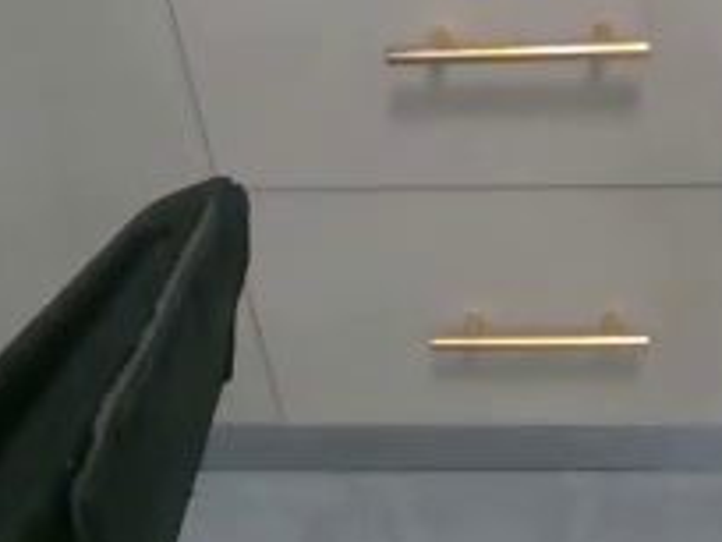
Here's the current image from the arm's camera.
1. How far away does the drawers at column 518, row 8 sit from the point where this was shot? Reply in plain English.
The image puts the drawers at column 518, row 8 at a depth of 66.6 cm.
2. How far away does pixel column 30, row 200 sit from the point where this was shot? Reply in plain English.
The image puts pixel column 30, row 200 at a depth of 83.7 cm.
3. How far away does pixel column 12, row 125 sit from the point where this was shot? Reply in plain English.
The image puts pixel column 12, row 125 at a depth of 79.3 cm.
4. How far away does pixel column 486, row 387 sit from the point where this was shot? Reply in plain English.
The image puts pixel column 486, row 387 at a depth of 89.3 cm.
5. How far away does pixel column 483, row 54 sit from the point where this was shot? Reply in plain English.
The image puts pixel column 483, row 54 at a depth of 67.9 cm.
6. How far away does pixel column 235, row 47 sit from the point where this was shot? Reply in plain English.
The image puts pixel column 235, row 47 at a depth of 71.8 cm.
